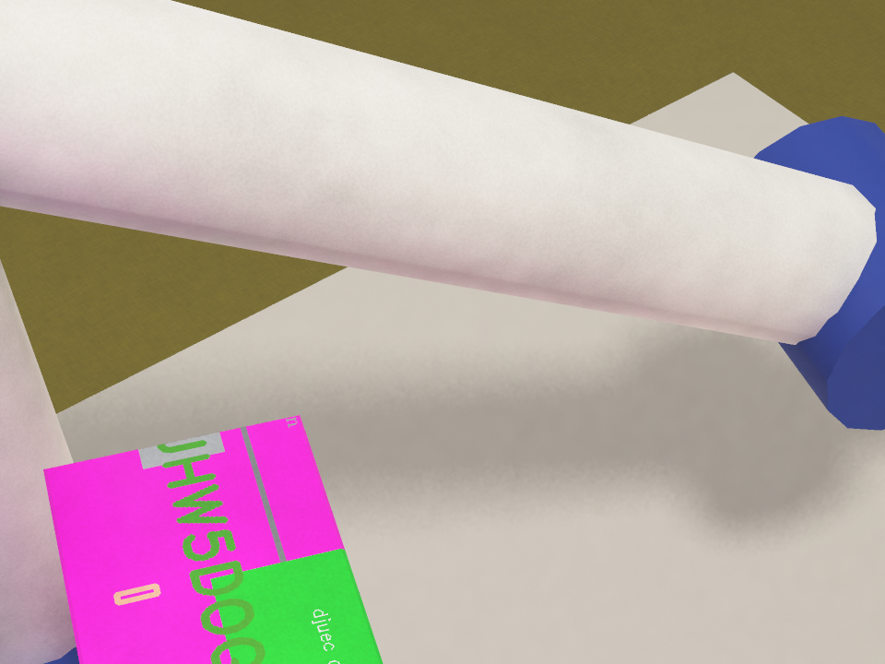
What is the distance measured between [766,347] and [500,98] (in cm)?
40.3

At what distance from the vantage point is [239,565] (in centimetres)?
35.5

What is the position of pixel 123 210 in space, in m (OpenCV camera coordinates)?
(-0.075, -0.029, 0.391)

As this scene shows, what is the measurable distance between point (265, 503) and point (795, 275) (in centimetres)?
21.6

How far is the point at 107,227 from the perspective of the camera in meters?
2.062

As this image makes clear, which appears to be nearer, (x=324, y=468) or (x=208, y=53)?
(x=208, y=53)

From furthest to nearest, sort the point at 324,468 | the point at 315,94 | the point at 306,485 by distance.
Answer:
the point at 324,468, the point at 315,94, the point at 306,485

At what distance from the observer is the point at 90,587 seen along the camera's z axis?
13.77 inches

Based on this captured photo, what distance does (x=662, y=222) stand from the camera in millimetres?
476

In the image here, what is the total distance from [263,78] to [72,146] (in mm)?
51

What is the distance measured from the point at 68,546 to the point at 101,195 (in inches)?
3.25

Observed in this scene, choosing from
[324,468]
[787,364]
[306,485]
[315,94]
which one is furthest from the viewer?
[787,364]

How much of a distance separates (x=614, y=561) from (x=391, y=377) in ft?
0.482

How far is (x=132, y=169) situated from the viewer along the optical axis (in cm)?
38.1

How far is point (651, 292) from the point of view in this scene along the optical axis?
490mm

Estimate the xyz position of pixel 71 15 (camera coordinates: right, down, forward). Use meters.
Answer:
(-0.083, -0.070, 0.369)

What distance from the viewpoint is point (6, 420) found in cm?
42.7

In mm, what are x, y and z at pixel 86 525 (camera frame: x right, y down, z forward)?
(-78, 42, 361)

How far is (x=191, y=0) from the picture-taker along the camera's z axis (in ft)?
7.903

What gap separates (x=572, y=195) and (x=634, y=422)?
34.4 centimetres

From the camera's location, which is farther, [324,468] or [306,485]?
[324,468]

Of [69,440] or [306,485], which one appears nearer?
[306,485]

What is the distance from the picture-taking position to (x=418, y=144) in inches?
16.67
